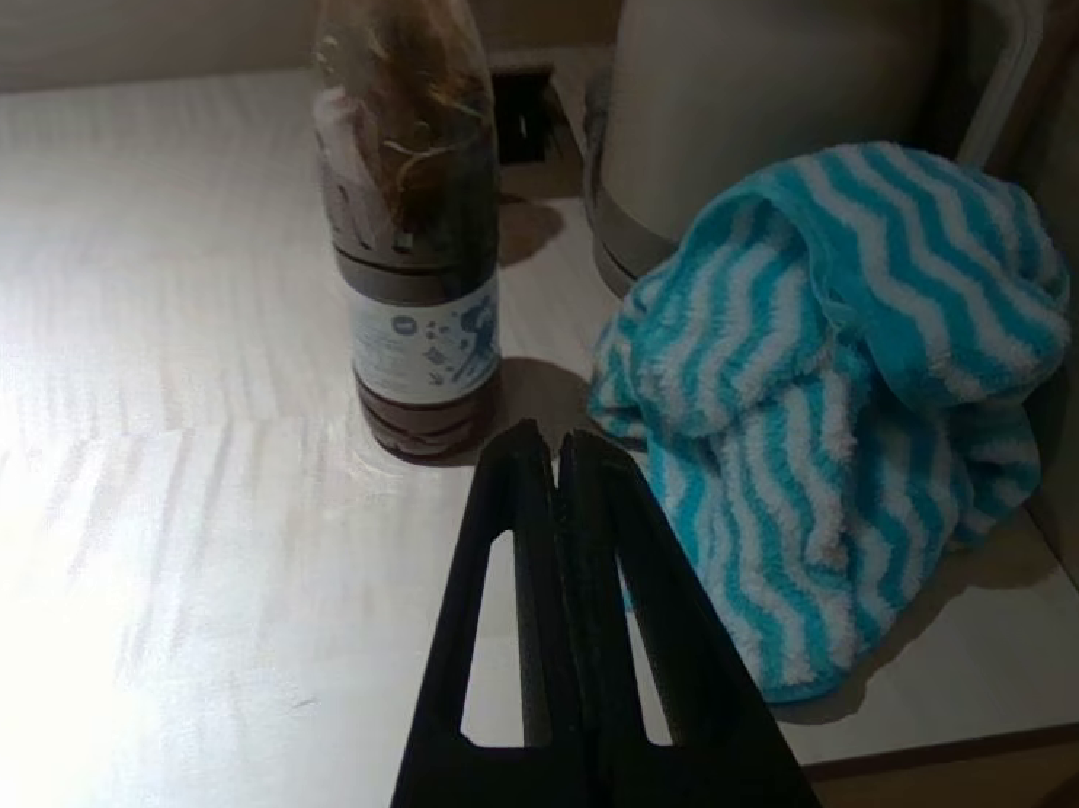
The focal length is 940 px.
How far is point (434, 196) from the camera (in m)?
0.328
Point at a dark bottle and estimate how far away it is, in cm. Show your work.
Position in the image: (403, 101)
Opposite edges: (329, 219), (495, 205)
Apparent size = √((495 - 329)² + (219 - 205)²) = 167 px
Physical size ≈ 6.0 cm
Depth = focal length · physical size / apparent size = 940 · 6.0 / 167 = 33.8 cm
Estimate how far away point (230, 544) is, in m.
0.411
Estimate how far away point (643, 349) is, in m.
0.361
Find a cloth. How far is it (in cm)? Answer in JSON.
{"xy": [823, 355], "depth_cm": 31.5}
